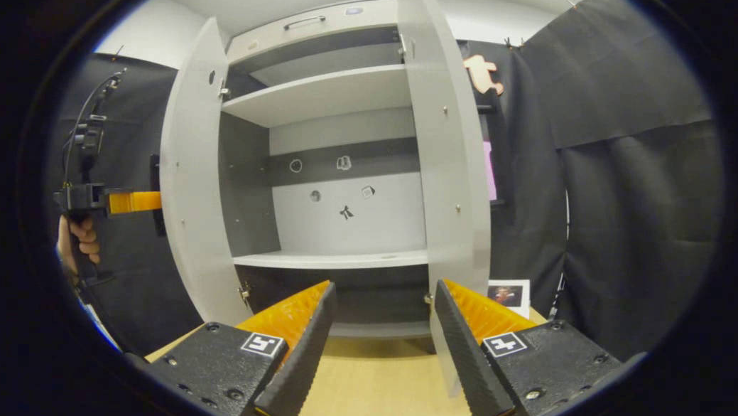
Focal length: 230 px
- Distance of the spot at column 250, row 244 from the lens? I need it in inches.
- Looks like 23.3 inches.
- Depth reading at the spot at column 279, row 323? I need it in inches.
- Maybe 3.8 inches.
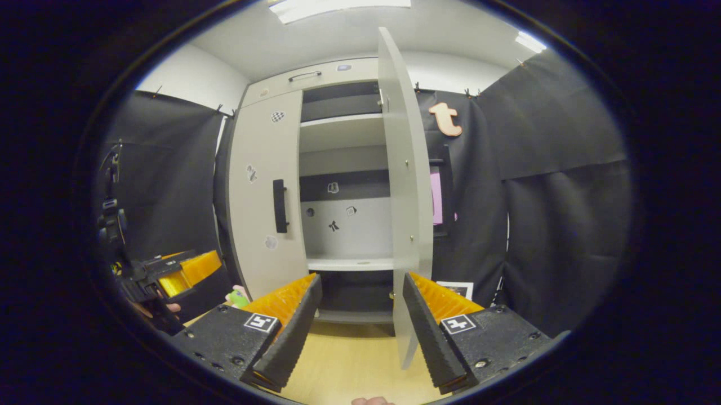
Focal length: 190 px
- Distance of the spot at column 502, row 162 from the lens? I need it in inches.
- Looks like 32.0 inches.
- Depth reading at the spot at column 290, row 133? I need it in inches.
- Maybe 16.5 inches.
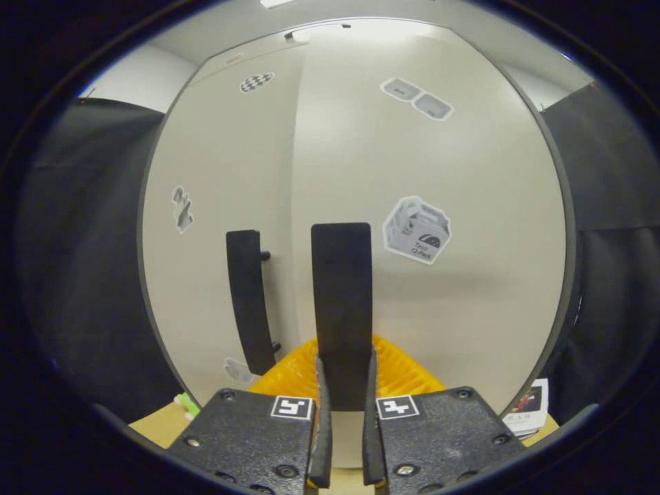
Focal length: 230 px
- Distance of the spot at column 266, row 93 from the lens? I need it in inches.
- Looks like 6.4 inches.
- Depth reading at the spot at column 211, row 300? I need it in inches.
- Maybe 7.4 inches.
